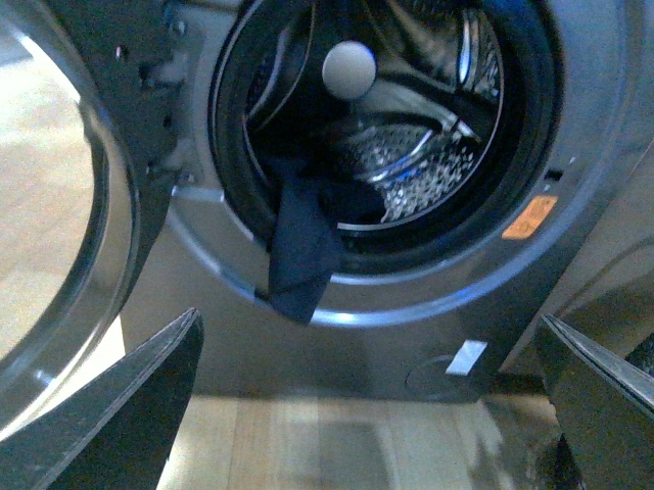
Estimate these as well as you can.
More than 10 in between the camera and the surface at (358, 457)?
Yep.

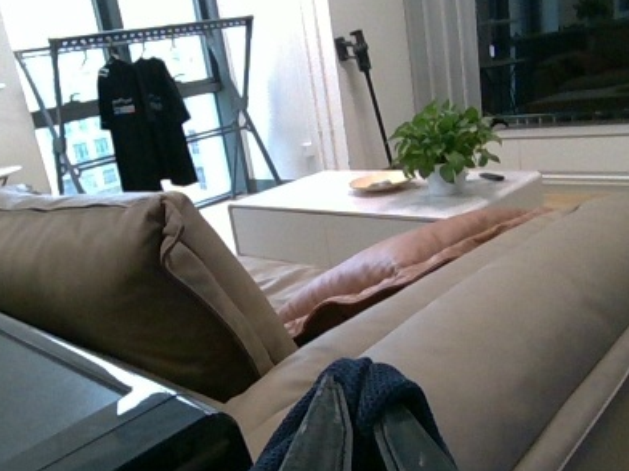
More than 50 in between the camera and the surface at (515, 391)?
Nope.

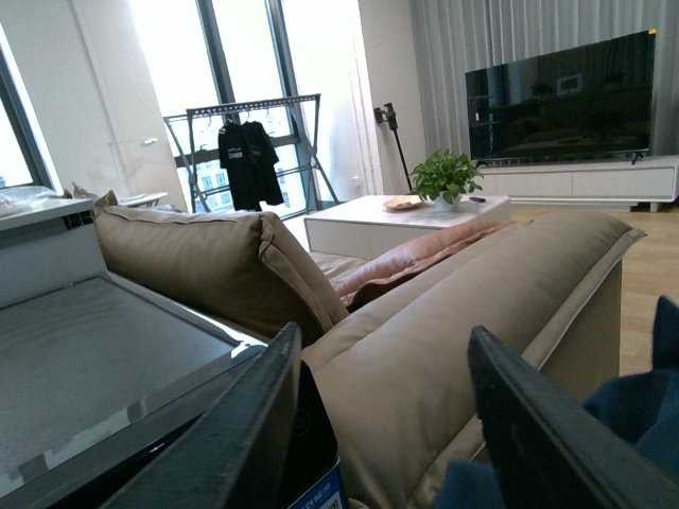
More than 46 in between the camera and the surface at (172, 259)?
Nope.

